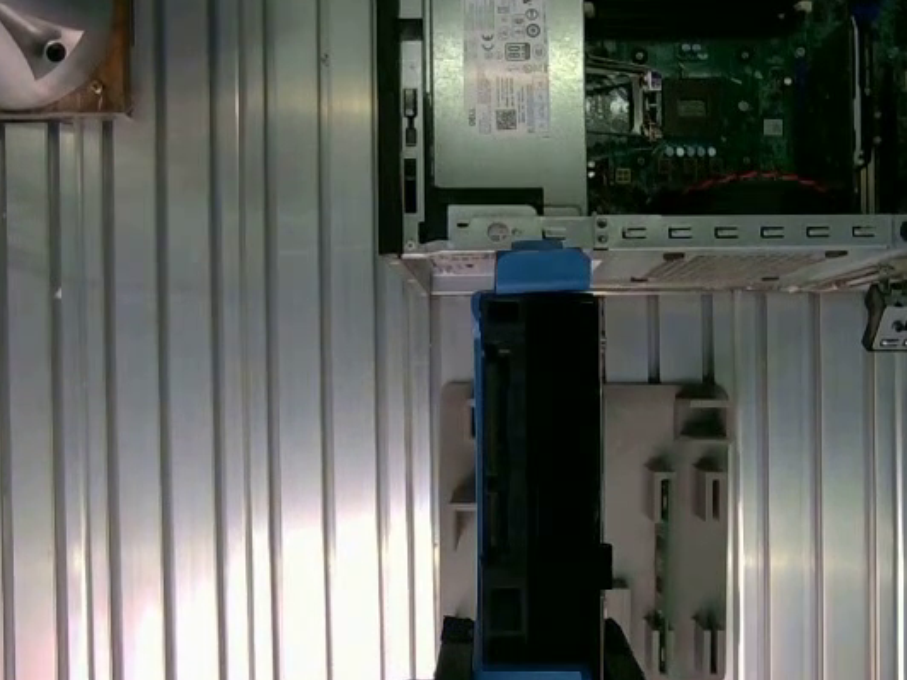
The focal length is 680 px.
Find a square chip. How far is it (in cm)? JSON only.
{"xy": [693, 99], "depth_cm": 47.0}
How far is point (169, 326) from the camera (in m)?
0.489
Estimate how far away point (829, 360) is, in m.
0.493
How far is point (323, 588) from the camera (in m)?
0.494
